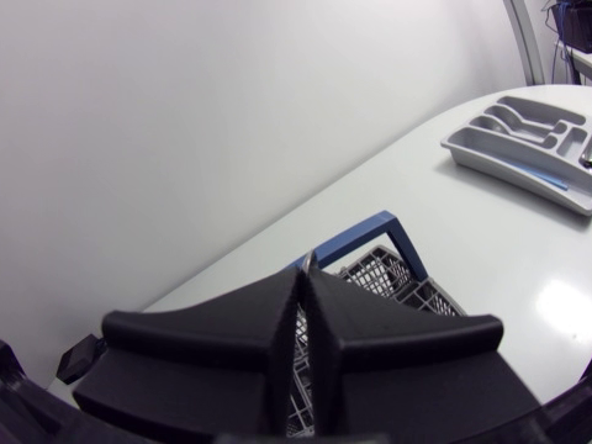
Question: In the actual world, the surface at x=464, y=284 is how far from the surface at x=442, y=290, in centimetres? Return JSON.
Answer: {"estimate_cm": 15.0}

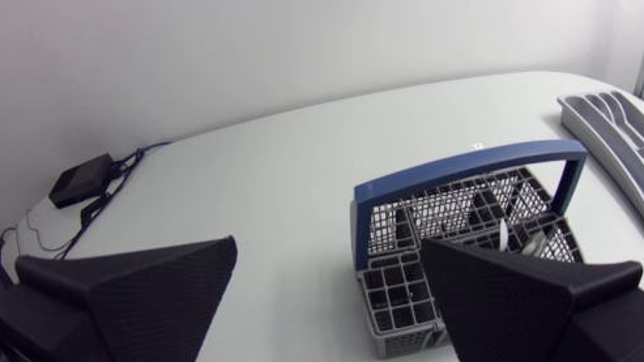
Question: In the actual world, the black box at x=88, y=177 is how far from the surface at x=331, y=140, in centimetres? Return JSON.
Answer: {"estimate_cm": 64.8}

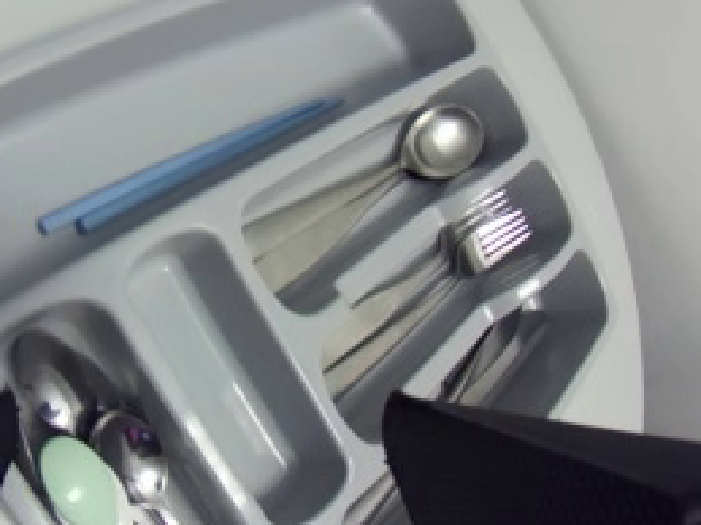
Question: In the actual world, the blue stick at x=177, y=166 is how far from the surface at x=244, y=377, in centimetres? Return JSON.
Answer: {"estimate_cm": 10.0}

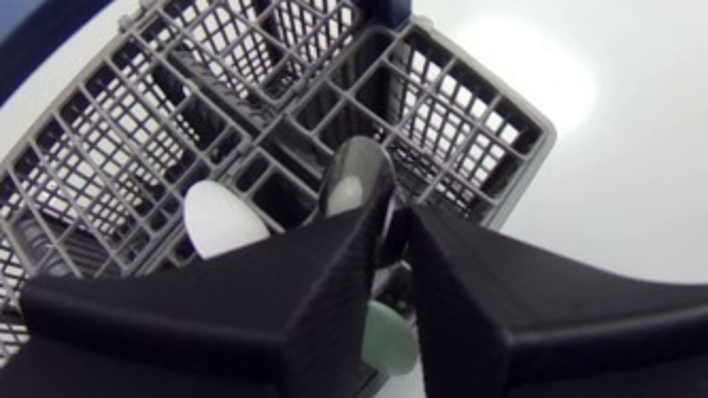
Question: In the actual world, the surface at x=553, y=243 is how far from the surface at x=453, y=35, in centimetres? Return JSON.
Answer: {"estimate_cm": 14.4}

